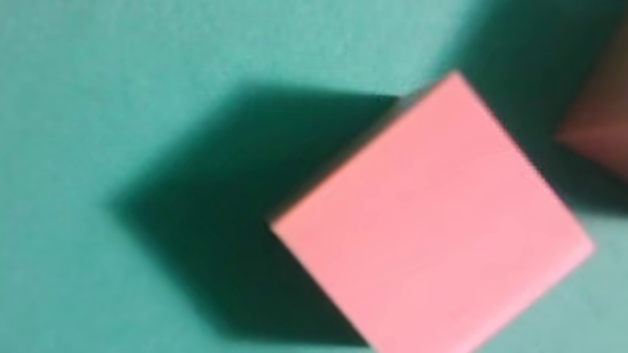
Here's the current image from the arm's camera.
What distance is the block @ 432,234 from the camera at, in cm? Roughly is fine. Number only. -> 10
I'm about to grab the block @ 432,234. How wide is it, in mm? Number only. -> 30
